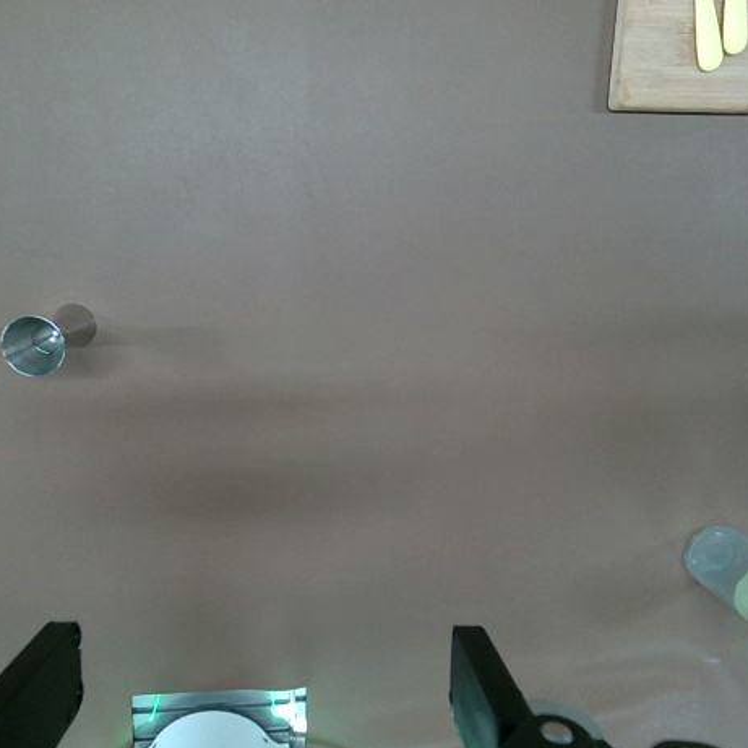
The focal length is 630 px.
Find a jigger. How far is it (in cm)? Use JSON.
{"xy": [34, 341], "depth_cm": 50.0}
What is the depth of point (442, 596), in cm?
70.7
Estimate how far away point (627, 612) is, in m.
0.737
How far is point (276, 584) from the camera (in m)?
0.684
